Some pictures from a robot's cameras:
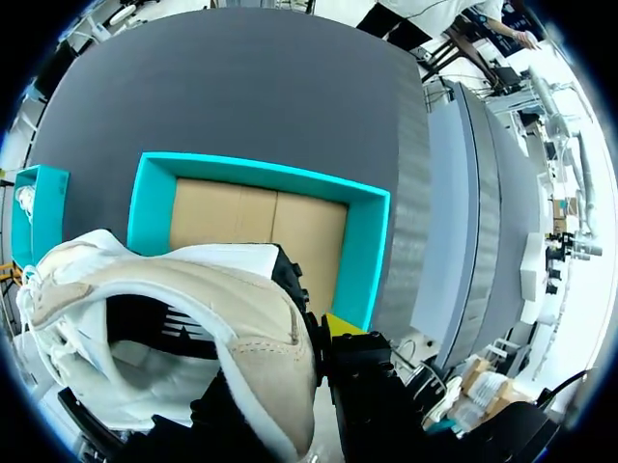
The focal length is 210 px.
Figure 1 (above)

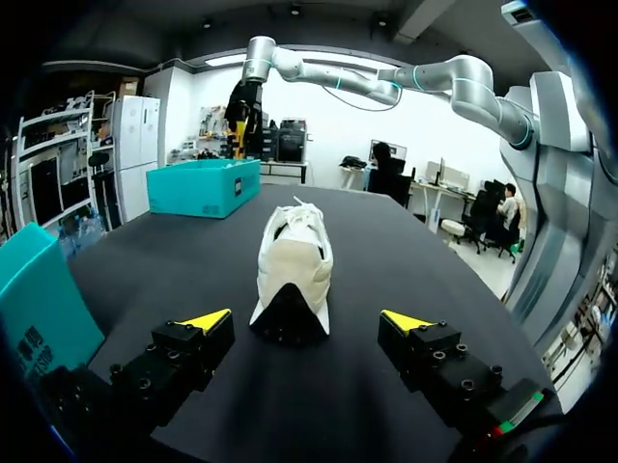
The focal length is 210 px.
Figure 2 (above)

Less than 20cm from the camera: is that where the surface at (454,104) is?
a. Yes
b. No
b. No

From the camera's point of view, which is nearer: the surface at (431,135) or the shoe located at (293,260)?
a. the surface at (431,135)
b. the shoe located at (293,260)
b. the shoe located at (293,260)

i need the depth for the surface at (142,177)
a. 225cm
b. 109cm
a. 225cm

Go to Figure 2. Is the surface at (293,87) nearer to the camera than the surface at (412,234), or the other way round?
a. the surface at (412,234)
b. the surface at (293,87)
a. the surface at (412,234)

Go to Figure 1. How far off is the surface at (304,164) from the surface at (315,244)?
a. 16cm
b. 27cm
a. 16cm

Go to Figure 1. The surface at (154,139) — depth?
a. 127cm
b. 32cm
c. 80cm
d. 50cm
b. 32cm

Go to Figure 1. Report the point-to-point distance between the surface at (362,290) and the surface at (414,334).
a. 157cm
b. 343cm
a. 157cm

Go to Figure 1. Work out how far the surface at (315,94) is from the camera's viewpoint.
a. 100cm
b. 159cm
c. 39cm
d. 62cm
c. 39cm

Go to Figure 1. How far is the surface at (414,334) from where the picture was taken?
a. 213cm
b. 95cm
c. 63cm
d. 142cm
d. 142cm

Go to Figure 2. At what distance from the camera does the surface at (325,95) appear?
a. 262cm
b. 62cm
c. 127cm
a. 262cm

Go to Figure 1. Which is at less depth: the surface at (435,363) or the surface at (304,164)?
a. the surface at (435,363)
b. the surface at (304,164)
b. the surface at (304,164)

